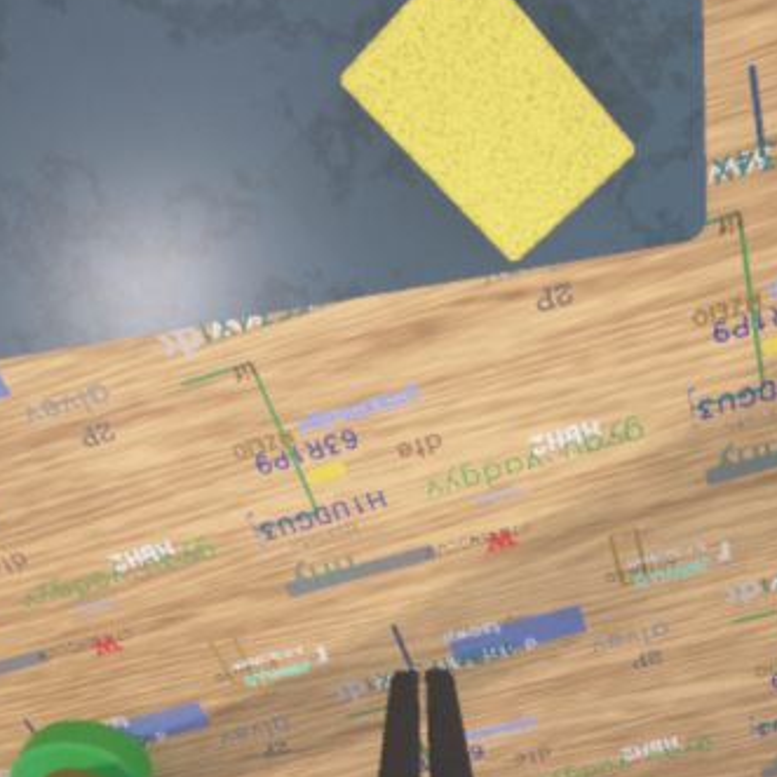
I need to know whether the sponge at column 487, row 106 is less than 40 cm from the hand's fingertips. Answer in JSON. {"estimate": true}
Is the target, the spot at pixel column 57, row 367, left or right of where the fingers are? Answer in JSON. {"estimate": "left"}
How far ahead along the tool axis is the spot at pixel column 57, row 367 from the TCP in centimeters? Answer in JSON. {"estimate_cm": 29.0}
